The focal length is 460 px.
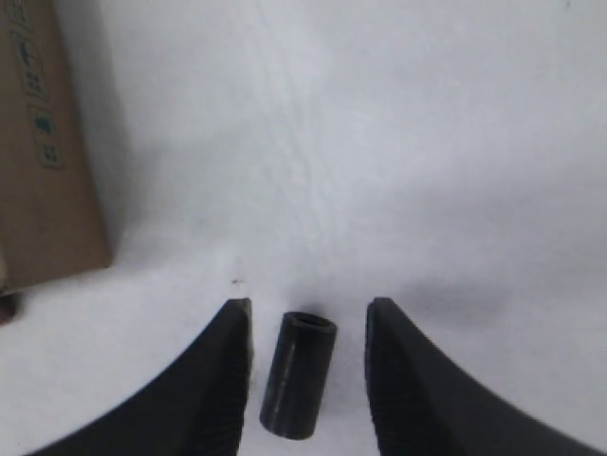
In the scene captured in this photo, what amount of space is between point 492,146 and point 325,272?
0.07m

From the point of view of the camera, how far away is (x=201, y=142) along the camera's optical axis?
16.5 centimetres

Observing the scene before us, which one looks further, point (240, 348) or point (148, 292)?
point (148, 292)

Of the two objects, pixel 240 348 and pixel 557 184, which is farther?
pixel 557 184

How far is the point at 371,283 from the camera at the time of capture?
160 mm

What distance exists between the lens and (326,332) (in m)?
0.15

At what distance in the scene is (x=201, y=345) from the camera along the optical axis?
0.09 metres

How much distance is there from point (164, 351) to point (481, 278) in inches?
4.40

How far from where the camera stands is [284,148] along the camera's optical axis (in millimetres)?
163

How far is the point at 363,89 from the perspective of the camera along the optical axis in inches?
6.39

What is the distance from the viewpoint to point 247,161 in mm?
164

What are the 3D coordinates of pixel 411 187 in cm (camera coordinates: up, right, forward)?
(0.7, 3.6, 16.0)

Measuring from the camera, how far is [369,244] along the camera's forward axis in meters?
0.16

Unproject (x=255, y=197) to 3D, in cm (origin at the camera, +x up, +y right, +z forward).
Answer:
(0.4, -1.9, 16.3)

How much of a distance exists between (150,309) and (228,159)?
59 mm

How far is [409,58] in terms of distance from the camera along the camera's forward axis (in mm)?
162

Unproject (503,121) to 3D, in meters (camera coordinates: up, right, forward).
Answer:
(0.030, 0.067, 0.160)

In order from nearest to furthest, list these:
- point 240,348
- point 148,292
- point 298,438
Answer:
point 240,348, point 298,438, point 148,292

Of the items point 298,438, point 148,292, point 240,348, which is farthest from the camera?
point 148,292

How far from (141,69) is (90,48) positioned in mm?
20

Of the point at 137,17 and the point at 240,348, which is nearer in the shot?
the point at 240,348

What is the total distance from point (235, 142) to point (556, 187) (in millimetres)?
111
